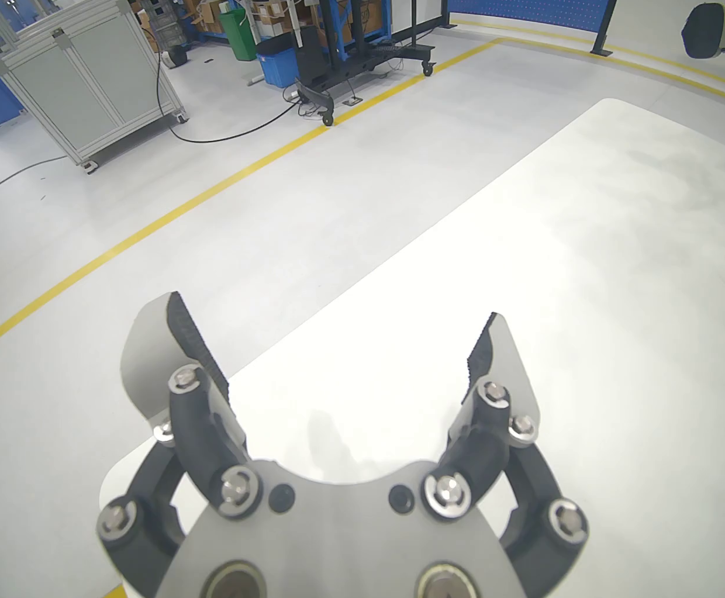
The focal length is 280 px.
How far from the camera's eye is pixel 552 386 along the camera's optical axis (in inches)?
10.13

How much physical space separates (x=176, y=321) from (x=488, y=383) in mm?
110

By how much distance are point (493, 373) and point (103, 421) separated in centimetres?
131.7

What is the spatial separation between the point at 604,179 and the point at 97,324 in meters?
1.733

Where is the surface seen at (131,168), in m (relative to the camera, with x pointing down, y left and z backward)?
(-1.002, 1.758, -1.953)

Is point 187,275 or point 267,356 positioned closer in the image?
point 267,356

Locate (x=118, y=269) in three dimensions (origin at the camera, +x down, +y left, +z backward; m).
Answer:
(-0.155, 1.258, -1.329)

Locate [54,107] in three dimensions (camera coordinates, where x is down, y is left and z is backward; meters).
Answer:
(-1.421, 2.259, -1.714)

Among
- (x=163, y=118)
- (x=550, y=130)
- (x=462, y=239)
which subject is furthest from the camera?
(x=163, y=118)

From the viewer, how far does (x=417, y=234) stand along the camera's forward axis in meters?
1.232

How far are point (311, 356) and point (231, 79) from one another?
146.17 inches

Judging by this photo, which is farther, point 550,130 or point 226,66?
point 226,66

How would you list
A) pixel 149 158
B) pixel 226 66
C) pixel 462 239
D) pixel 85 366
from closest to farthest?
1. pixel 462 239
2. pixel 85 366
3. pixel 149 158
4. pixel 226 66

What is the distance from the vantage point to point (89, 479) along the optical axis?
31.03 inches

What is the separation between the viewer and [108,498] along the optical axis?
223mm

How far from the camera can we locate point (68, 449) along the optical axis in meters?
0.844

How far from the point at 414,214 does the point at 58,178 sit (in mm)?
3008

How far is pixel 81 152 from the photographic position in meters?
1.969

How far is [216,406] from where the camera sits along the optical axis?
0.081 meters

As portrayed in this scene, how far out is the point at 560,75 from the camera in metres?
1.926

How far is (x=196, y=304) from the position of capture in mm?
1145

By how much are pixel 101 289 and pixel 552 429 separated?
1.781m

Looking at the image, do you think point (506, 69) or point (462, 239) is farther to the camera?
point (506, 69)
